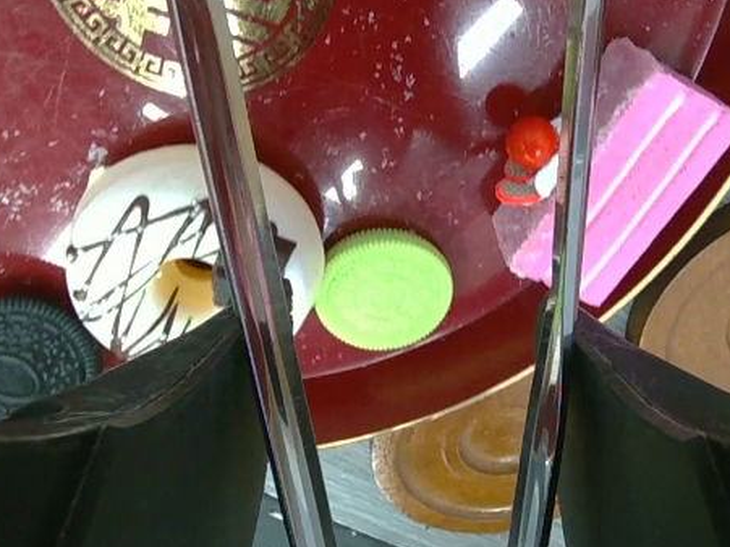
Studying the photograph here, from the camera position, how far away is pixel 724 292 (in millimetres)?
210

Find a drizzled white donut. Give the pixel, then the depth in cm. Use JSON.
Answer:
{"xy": [144, 253], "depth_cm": 15.9}

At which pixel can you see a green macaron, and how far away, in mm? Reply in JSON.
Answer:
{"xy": [384, 288], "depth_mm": 198}

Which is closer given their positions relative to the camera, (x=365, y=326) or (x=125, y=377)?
(x=125, y=377)

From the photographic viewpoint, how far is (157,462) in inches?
3.19

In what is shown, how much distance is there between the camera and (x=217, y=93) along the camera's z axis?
3.71 inches

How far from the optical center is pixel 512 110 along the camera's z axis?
17.4 cm

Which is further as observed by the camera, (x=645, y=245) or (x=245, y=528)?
(x=645, y=245)

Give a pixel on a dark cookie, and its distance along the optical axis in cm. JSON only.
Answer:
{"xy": [2, 358], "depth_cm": 18.9}

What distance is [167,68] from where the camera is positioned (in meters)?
0.163

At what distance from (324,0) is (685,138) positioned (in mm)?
97

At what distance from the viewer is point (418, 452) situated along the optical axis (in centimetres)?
24.8

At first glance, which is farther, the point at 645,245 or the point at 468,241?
the point at 468,241

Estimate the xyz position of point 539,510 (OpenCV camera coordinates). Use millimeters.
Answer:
(34, 46, 125)

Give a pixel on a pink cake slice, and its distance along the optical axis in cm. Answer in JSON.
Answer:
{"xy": [648, 164], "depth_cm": 15.5}

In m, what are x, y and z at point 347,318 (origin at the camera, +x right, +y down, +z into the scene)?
(-0.005, 0.014, 0.204)

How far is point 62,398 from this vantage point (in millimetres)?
87

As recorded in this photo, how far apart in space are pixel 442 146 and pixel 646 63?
5.9cm

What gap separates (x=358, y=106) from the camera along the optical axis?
0.171m

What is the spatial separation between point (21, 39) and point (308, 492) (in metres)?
0.128

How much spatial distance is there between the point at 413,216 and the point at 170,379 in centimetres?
11.2
